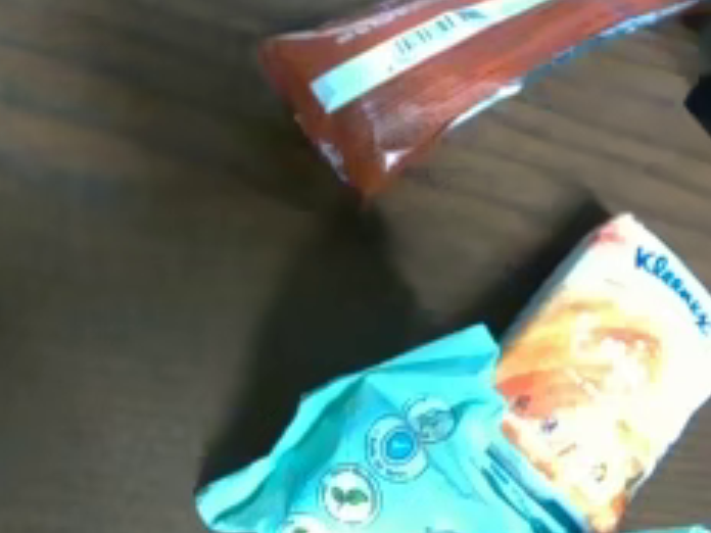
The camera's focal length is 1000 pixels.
(1) I'm trying to tell which is farther from the camera, pixel (243,222) or pixel (409,473).
1. pixel (243,222)
2. pixel (409,473)
Solution: 1
(2) Checking: how far is pixel (243,222) from pixel (635,528)?
1. 27.8 centimeters
2. 13.6 centimeters
3. 57.0 centimeters
Solution: 2
(3) What is the depth value of pixel (26,522)?
1. 22.7 centimeters
2. 47.0 centimeters
3. 5.3 centimeters
4. 11.0 centimeters
Solution: 1
